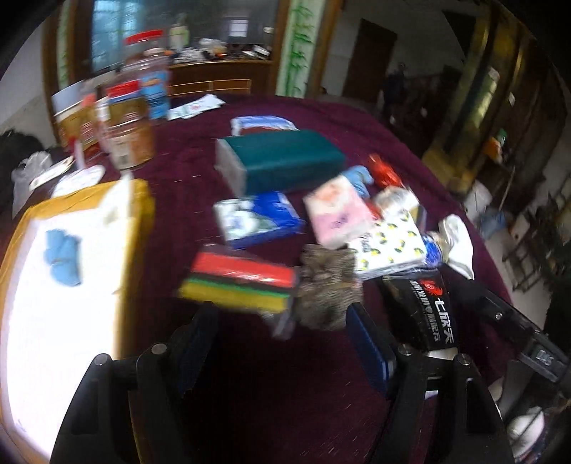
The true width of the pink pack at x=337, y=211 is 5.8 cm.
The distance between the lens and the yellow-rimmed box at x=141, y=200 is 18.1 cm.
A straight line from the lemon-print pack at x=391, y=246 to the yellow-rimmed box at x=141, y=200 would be 24.3 cm long.
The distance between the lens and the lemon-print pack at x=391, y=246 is 18.4 cm.
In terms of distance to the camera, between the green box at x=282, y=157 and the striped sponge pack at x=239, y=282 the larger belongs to the green box.
